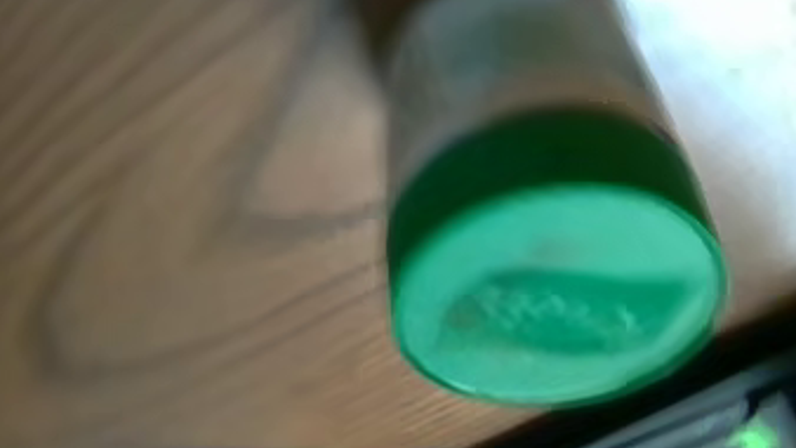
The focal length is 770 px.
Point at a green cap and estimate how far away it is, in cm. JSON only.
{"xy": [554, 246], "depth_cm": 13.5}
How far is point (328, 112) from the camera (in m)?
0.216
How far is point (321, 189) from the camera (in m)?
0.237
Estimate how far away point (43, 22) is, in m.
0.194
